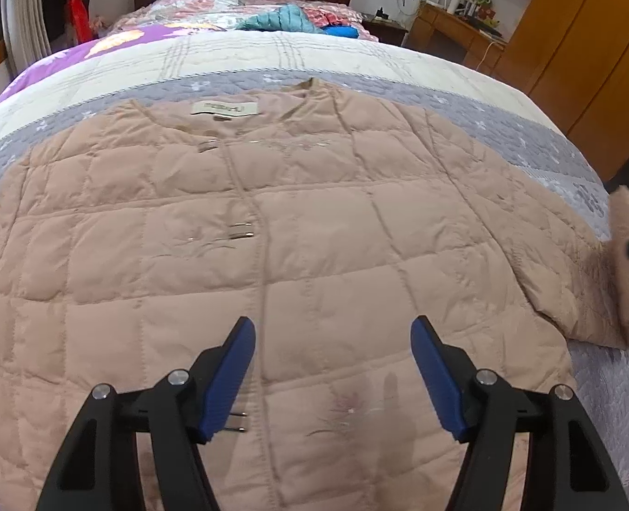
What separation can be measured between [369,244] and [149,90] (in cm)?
29.6

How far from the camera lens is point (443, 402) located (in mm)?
71

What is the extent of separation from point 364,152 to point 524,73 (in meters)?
1.857

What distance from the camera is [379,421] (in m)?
0.119

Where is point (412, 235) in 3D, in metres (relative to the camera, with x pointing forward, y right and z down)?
(0.178, 0.063, -0.013)

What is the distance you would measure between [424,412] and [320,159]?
17.4cm

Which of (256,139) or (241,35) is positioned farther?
(241,35)

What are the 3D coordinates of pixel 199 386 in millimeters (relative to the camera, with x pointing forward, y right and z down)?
(72, -34, 38)

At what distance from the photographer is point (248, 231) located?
0.526ft

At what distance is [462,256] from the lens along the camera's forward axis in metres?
0.175

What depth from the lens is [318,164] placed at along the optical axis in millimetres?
195

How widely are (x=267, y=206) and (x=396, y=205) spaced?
0.086 meters

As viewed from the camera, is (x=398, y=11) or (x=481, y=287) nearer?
(x=481, y=287)

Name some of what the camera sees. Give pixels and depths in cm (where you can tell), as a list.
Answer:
- cream band (285, 57)
- grey flowered quilt (612, 364)
- desk (453, 29): 154.6 cm
- pink quilted jacket (285, 224): 16.7 cm

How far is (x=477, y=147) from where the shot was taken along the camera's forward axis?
24.6cm

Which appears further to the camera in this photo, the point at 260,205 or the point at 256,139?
the point at 256,139

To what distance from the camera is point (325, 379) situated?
0.417ft

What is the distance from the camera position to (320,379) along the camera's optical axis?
127 millimetres
